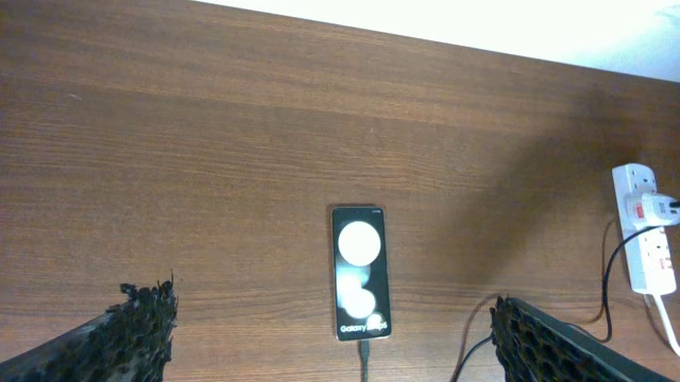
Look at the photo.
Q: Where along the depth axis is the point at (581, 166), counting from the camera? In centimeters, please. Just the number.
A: 57.5
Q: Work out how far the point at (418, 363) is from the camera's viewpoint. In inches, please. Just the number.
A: 17.2
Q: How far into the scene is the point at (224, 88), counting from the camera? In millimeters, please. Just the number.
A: 462
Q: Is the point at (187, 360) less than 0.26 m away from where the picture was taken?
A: No
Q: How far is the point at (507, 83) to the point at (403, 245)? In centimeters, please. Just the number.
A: 34.1
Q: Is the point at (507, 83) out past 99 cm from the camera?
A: No
